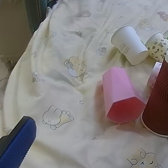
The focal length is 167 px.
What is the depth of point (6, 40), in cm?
86.5
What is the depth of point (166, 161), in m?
0.222
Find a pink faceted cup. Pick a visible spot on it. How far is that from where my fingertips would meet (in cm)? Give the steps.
Where the fingertips would meet: pixel (105, 114), depth ≈ 13.1 cm
Pink faceted cup: pixel (121, 99), depth ≈ 25.3 cm
Forward = object depth - fingertip depth = 25.3 - 13.1 = 12.2 cm
Right of the fingertips ≈ 2.4 cm
Down from the fingertips ≈ 0.9 cm
Distance = sqrt(forward^2 + right^2 + down^2) = sqrt(12.2^2 + 2.4^2 + 0.9^2) = 12.5 cm
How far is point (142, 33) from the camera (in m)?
0.515
